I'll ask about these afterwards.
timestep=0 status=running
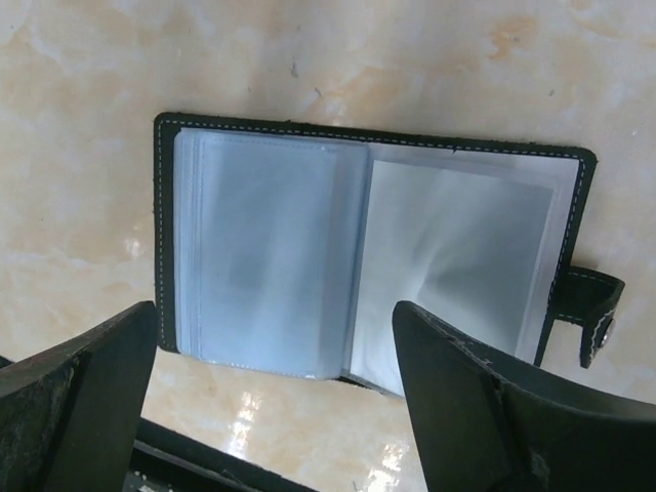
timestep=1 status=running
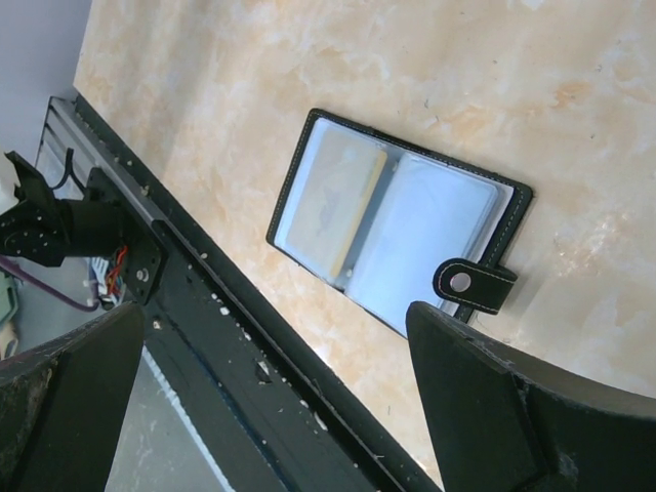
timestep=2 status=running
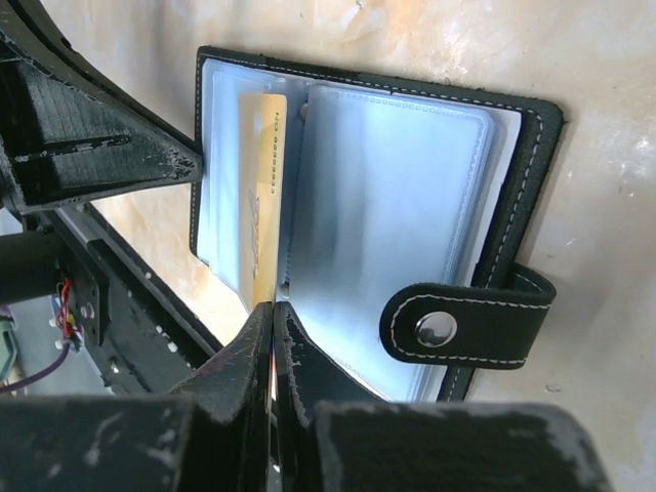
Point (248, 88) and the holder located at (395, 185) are 2.9in apart.
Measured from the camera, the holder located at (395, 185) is 5.4in away.
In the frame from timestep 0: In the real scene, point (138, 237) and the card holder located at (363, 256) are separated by 3.8in, point to point.
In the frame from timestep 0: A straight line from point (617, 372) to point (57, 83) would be 9.8in long.
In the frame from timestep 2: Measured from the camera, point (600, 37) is 4.1in away.
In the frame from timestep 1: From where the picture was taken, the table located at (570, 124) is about 8.6in away.
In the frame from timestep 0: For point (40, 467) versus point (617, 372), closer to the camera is point (40, 467).
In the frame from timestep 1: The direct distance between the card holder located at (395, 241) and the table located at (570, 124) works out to 4.1in.
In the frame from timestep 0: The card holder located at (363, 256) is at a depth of 6.6in.
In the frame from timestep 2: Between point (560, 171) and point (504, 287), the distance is 1.3in.
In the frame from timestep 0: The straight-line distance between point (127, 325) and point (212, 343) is 2.9in.
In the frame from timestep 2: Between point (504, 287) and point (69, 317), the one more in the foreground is point (504, 287).
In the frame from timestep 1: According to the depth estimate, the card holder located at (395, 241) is 10.4in from the camera.
